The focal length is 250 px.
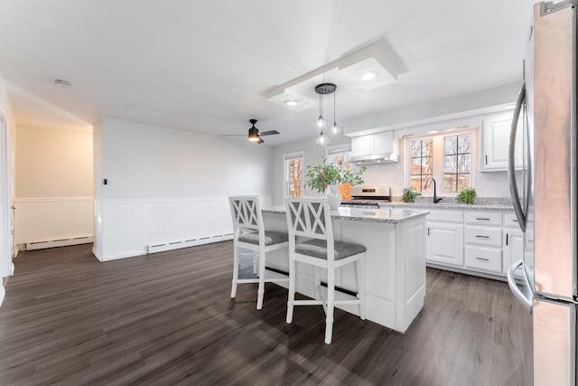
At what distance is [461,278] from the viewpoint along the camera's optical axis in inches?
127

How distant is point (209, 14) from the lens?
1.78 metres

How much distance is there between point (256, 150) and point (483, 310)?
18.2 feet

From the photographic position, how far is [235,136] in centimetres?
591

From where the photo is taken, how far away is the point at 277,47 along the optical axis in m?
2.17

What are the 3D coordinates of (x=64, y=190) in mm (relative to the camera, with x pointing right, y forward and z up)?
(-4797, 5332, 58)

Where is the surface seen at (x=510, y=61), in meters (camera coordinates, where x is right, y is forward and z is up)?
(2.20, 2.47, 1.31)

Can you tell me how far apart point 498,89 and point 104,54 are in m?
4.36

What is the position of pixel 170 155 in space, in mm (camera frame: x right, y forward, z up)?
(-2371, 4980, 739)

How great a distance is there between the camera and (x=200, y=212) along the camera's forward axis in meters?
5.47

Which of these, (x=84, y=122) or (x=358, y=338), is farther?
(x=84, y=122)

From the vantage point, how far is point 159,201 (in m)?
4.85

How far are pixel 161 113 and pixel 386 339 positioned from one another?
429 centimetres

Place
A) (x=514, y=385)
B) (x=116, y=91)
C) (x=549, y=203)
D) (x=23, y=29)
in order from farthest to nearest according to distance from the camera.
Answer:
(x=116, y=91) → (x=23, y=29) → (x=514, y=385) → (x=549, y=203)

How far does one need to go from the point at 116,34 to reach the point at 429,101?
3771mm

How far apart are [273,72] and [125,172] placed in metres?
3.36

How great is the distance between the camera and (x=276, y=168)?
22.9ft

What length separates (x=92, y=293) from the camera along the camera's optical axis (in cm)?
282

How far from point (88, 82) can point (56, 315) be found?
2.47 meters

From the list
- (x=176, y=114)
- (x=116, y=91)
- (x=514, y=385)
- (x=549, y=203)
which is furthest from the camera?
(x=176, y=114)

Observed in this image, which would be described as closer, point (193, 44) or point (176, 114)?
point (193, 44)

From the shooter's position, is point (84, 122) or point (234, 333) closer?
point (234, 333)

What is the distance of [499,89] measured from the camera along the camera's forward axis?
10.1 ft
